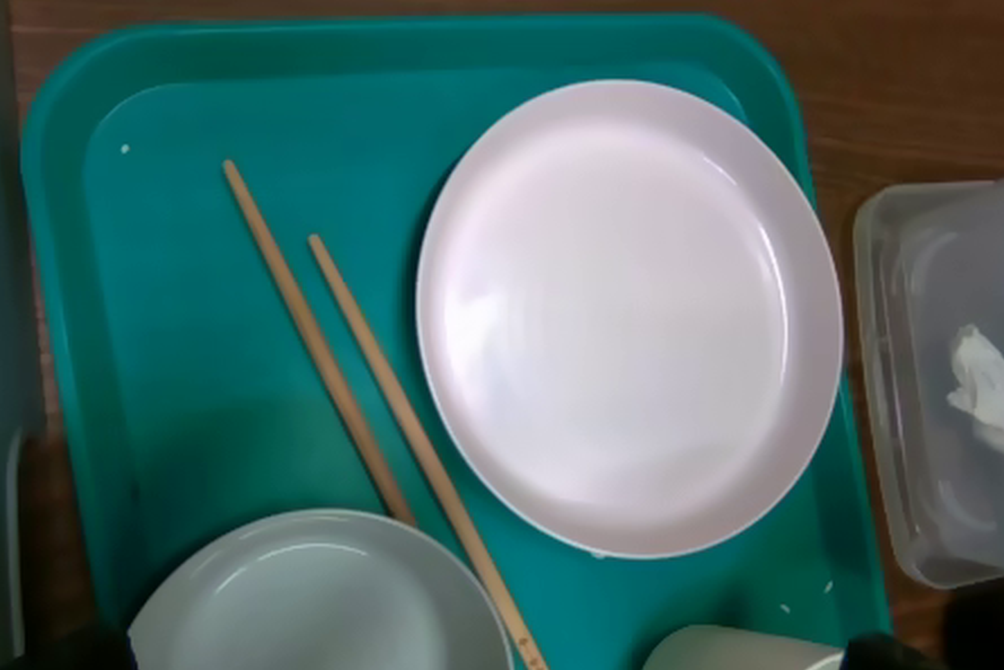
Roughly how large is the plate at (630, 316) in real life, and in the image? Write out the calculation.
Real size ≈ 18.5 cm
Edges: (630, 82), (630, 556)
Size in the image = 556 − 82 = 474 px
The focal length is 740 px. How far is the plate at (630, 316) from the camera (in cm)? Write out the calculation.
Depth = focal length × real size ÷ size in the image = 740 × 18.5 ÷ 474 = 28.9 cm
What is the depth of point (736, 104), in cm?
32.7
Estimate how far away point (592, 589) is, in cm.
29.3
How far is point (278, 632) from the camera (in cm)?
25.5
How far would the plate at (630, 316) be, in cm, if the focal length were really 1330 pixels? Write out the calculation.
Depth = focal length × real size ÷ size in the image = 1330 × 18.5 ÷ 474 = 51.9 cm
